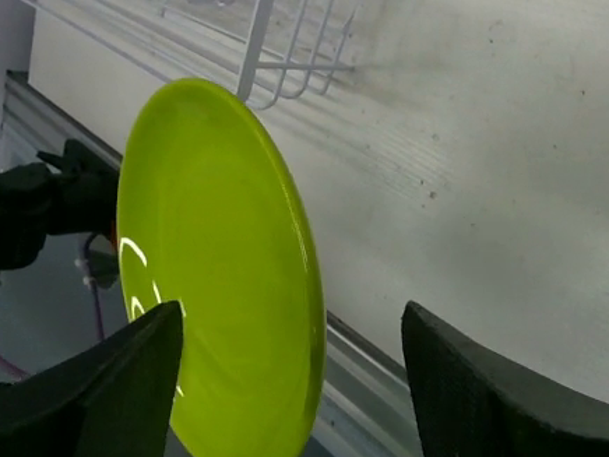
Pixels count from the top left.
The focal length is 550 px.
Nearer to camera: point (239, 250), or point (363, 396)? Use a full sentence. Looking at point (239, 250) and point (363, 396), the camera sits closer to point (239, 250).
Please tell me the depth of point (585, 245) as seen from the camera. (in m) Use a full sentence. Along the camera's viewing axis, point (585, 245) is 0.290 meters out.
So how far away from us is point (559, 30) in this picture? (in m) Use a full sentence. In camera coordinates, point (559, 30) has a depth of 0.287 meters.
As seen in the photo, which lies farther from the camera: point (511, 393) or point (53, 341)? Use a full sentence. Comparing point (511, 393) with point (53, 341), the object at greater depth is point (53, 341).
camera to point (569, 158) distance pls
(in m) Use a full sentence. Relative to the camera, point (569, 158) sits at a depth of 0.291 meters.
